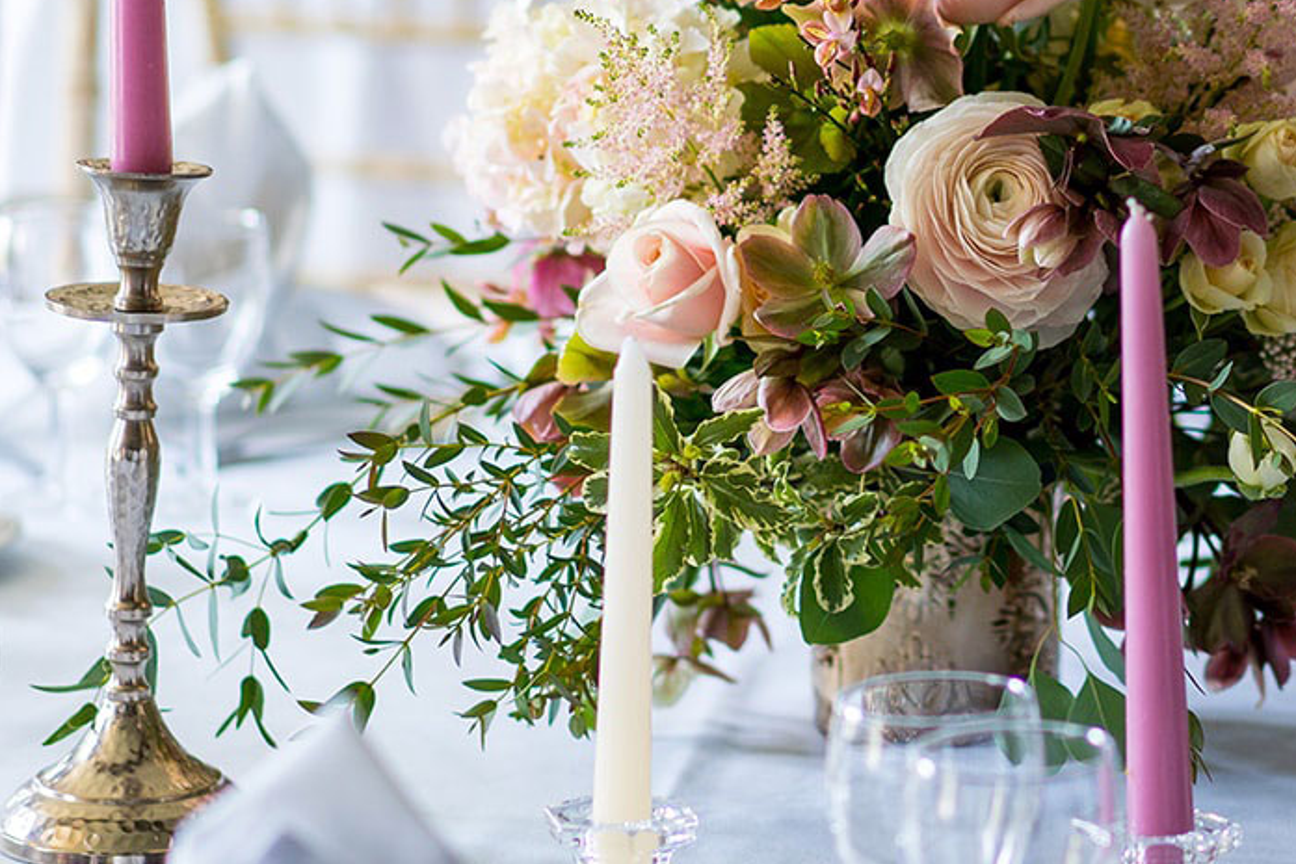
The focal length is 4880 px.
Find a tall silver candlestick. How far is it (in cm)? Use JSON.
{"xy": [127, 716], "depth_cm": 180.4}
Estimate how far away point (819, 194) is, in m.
1.83
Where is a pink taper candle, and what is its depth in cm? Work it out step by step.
Position in the image: (1153, 550)
Endpoints: (1137, 205), (1159, 835)
Size in pixels = √((1159 − 1137)² + (835 − 205)²) = 630 px
True size ≈ 21.2 cm
Distance = focal length × true size / size in pixels = 4880 × 21.2 / 630 = 164.2 cm
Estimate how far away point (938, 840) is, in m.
1.49
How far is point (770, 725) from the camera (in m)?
1.98
